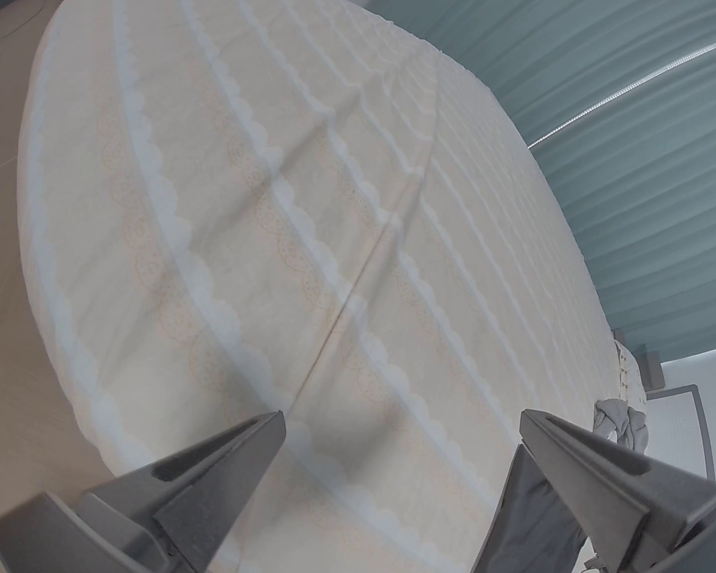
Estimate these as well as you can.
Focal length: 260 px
Pixel column 305, row 92 is more remote from the camera than pixel column 269, row 253 by 0.06 metres.
Of the two, pixel column 476, row 474 and pixel column 362, row 144, the one nearest the camera is pixel column 476, row 474.
Looking at pixel column 173, row 355 and pixel column 288, row 100, what sits nearer the lens is pixel column 173, row 355.
